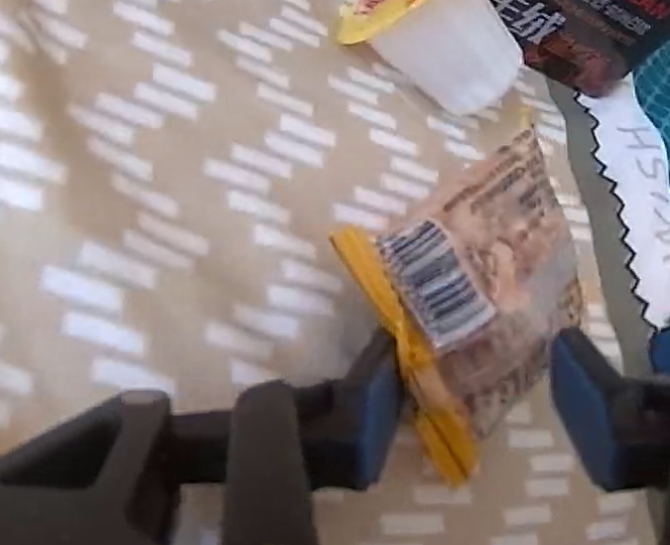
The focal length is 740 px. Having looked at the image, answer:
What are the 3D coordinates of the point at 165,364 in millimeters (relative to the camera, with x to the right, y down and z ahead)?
(-33, 18, 141)

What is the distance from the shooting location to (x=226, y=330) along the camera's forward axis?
0.15 meters

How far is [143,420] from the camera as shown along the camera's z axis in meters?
0.10

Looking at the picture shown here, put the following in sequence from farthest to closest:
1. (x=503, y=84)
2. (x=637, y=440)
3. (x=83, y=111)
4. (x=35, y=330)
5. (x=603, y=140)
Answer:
(x=603, y=140)
(x=503, y=84)
(x=83, y=111)
(x=35, y=330)
(x=637, y=440)

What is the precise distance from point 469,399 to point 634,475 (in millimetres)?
47

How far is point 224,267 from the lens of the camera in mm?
156

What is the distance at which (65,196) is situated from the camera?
0.14 metres

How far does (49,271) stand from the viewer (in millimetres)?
134

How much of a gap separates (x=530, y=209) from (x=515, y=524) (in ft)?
0.25

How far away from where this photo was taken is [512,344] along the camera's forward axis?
0.491ft

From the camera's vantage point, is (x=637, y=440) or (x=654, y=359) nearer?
(x=637, y=440)

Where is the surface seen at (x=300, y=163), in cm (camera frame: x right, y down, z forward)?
(-0.9, -2.6, 18.0)

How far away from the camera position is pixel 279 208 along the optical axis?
171 millimetres

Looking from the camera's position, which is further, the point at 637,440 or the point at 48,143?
the point at 48,143

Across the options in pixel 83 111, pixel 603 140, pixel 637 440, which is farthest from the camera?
pixel 603 140

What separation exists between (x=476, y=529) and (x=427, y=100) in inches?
4.96

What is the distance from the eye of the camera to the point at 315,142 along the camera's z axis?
18.6cm

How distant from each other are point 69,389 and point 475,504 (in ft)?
0.31

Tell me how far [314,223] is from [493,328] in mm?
52

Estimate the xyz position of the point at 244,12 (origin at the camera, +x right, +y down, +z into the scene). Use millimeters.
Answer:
(-26, -69, 192)

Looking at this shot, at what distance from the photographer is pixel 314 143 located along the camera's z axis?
18.5 cm

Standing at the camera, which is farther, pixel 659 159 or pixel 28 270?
pixel 659 159

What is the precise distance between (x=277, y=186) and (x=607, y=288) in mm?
117
